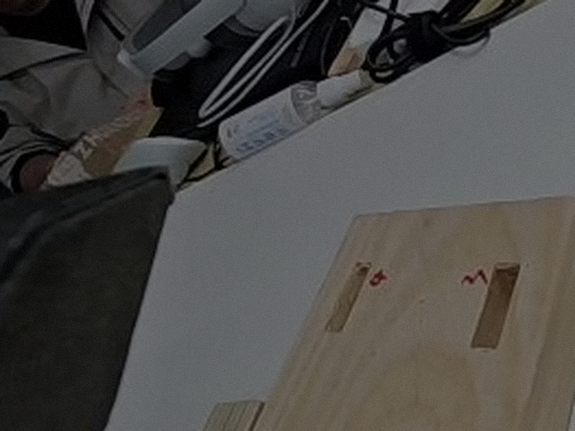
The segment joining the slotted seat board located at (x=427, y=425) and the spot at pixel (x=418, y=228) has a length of 0.10 meters.
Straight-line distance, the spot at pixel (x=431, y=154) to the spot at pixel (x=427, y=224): 0.10 meters.
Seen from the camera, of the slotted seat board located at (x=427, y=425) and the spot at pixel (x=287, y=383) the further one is the spot at pixel (x=287, y=383).
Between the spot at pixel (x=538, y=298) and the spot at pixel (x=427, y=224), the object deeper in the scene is the spot at pixel (x=427, y=224).
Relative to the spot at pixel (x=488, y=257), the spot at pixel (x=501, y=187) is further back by 0.06 meters.
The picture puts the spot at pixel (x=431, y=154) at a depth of 0.39 meters.
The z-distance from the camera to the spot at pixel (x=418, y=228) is 0.31 meters.
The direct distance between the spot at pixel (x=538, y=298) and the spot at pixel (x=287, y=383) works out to 0.12 meters.
